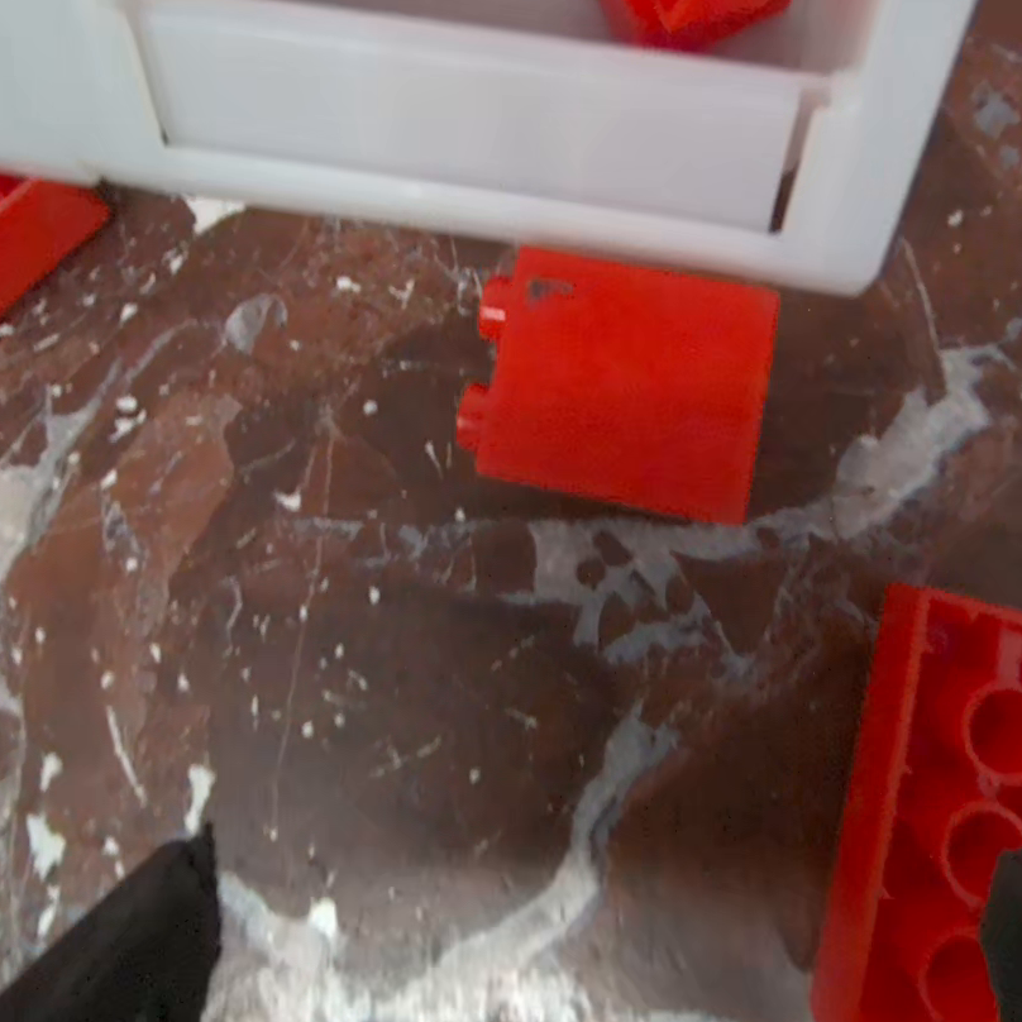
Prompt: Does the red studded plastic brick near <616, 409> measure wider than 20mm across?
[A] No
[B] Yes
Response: B

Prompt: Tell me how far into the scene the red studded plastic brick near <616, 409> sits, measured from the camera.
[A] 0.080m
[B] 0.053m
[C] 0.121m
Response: C

